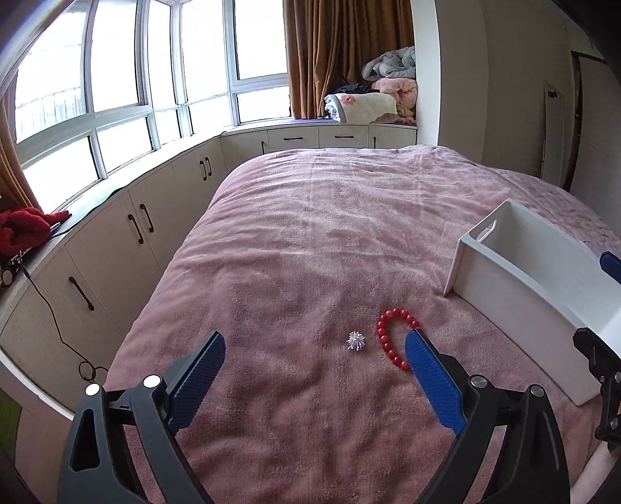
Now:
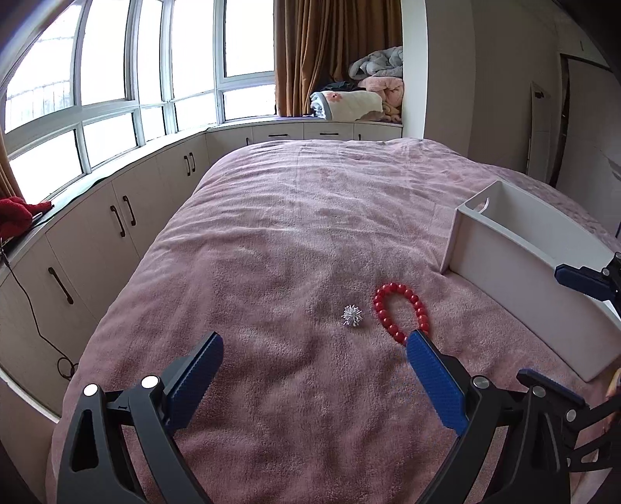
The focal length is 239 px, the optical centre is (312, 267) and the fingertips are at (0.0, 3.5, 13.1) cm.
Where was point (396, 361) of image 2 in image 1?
[392, 383]
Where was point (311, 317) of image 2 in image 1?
[319, 342]
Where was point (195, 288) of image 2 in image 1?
[215, 311]
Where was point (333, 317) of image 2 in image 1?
[339, 342]
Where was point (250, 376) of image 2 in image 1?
[265, 394]
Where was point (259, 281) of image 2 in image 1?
[274, 306]
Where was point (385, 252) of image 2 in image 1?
[391, 277]
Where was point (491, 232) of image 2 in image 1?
[492, 263]
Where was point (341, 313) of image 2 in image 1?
[346, 338]
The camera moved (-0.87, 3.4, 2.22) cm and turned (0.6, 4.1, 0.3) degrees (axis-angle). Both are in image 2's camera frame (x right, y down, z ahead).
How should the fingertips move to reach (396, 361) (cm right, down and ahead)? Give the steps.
Match in image 1: (392, 383)
Lens distortion: too large to triangulate
Depth by eye ~ 18.7 cm
Right of the camera ~ 7.2 cm
Down from the camera ~ 8.1 cm
Offset = (right, down, depth) - fingertips = (7.2, 8.1, 18.7) - (0.0, 3.5, 13.1) = (7.2, 4.6, 5.6) cm
If I closed now, would that point be between the fingertips? no
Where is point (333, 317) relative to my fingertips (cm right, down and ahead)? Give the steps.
Match in image 1: (339, 342)
Lens distortion: too large to triangulate
Depth by eye ~ 22.1 cm
Right of the camera = (x - centre x) * depth / focal length = (333 - 312) * 22.1 / 239 = 1.9 cm
Down from the camera = (y - centre y) * depth / focal length = (317 - 267) * 22.1 / 239 = 4.6 cm
Offset = (right, down, depth) - fingertips = (1.9, 4.6, 22.1) - (0.0, 3.5, 13.1) = (1.9, 1.1, 9.0) cm
If I closed now, would that point be between the fingertips? no
